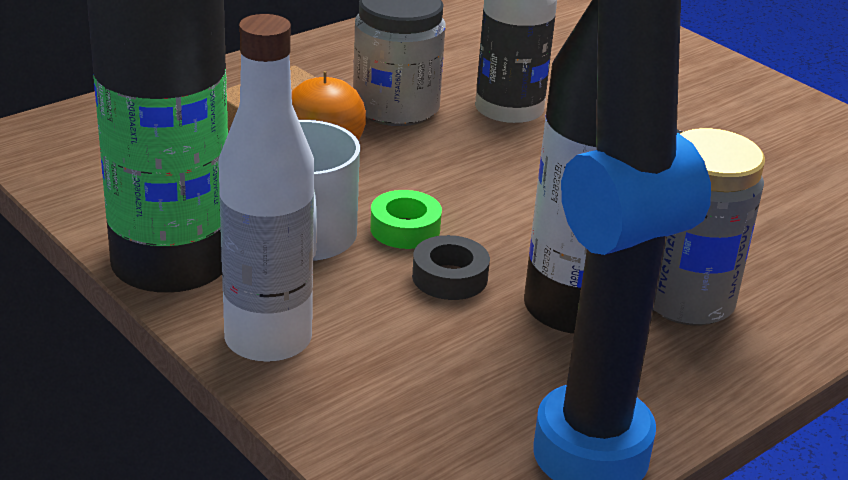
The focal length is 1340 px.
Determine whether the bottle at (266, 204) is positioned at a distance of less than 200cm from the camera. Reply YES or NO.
YES
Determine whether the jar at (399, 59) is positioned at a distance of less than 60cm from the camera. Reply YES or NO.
NO
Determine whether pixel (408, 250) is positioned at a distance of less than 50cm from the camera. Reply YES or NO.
NO
